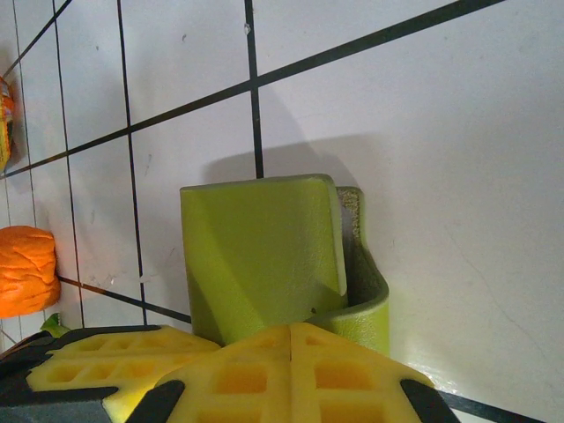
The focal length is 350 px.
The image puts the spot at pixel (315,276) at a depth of 4 inches.
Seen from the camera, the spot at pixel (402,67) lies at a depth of 4 inches.
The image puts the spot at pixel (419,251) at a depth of 4 inches.
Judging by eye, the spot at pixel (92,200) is 9 inches from the camera.
